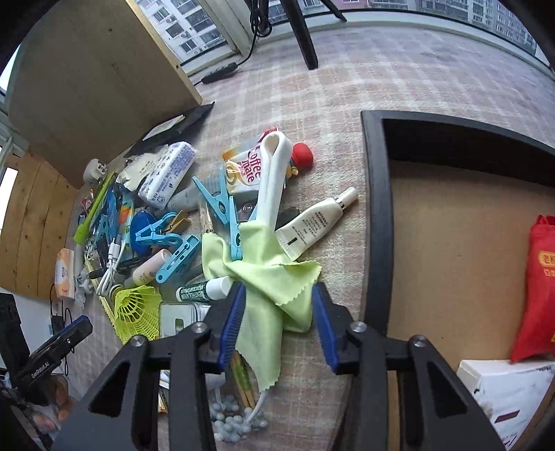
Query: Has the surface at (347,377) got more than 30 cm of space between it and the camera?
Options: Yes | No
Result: No
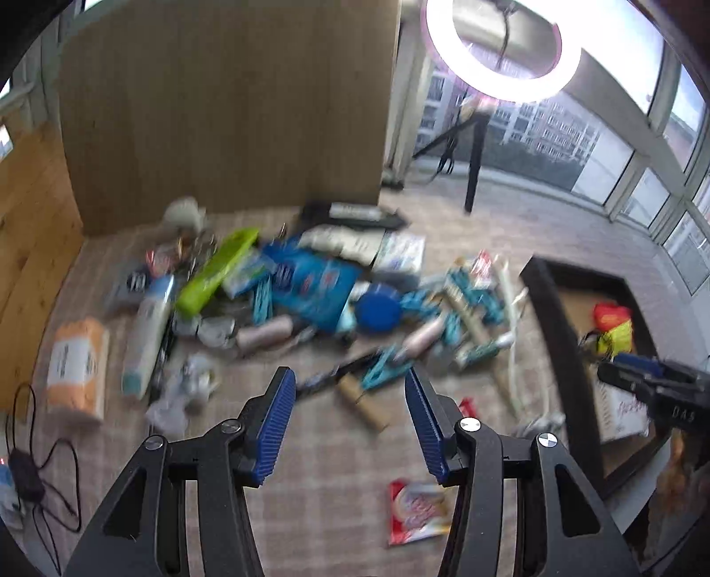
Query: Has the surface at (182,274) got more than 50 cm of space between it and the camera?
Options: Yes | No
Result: No
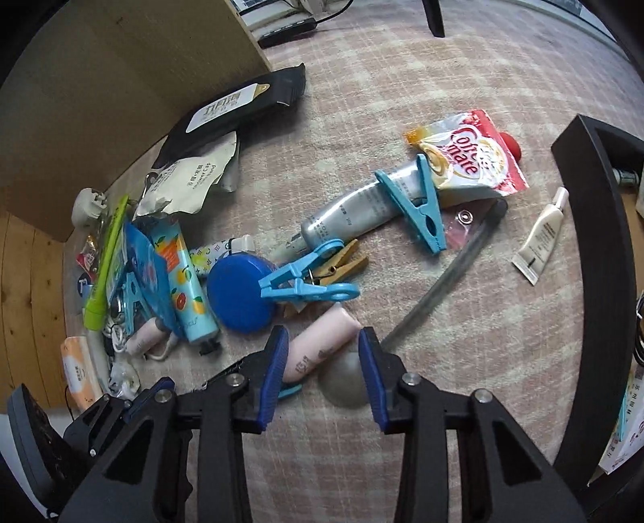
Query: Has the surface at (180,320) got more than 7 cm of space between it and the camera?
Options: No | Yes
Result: Yes
